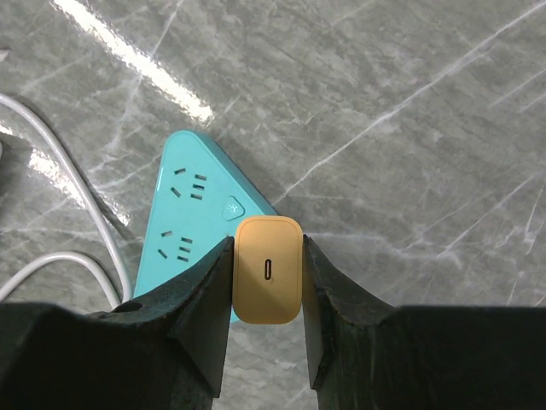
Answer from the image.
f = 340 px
Which is nearer in depth, pixel [179, 315] or pixel [337, 104]?
Of the two, pixel [179, 315] and pixel [337, 104], the one nearest the camera is pixel [179, 315].
What's the z-distance of pixel [87, 132] from the camera?
Pixel [87, 132] lies at roughly 23.7 centimeters from the camera.
Tell me the distance from the viewpoint to pixel [363, 166].
Pixel [363, 166] lies at roughly 25.7 centimeters from the camera.
